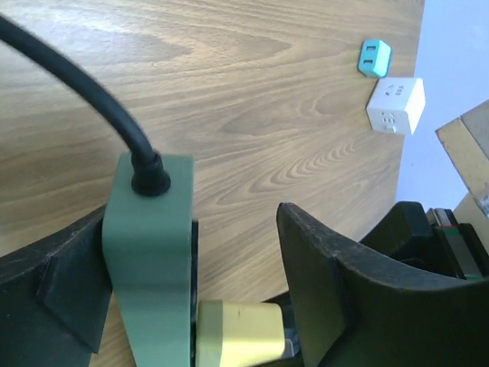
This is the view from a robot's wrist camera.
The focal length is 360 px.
How far is the yellow plug from where the fingertips are? -> 7.5 centimetres
tcp to the small teal block along the approach axis, how far -> 31.8 centimetres
Moving forward 60 centimetres along where it's aimed, does the hand stay short of the white cube adapter? True or false? -> false
Q: lateral offset of the small teal block from the end effector's fingertips. -> right 21.2 centimetres
Identify whether the white cube adapter is left or right of the gripper in the image. -> right
